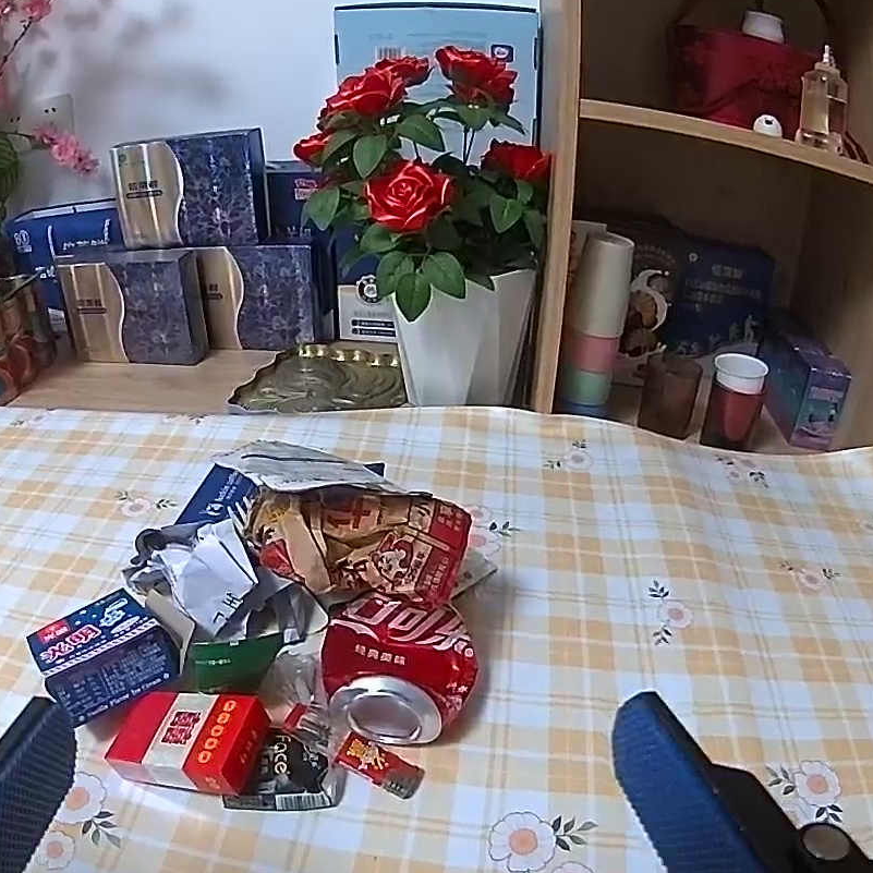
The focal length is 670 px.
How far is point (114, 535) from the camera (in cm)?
57.8
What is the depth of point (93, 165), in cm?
85.5
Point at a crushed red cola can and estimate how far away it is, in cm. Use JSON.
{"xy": [409, 702], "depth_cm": 36.9}
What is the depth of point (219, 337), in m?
0.967
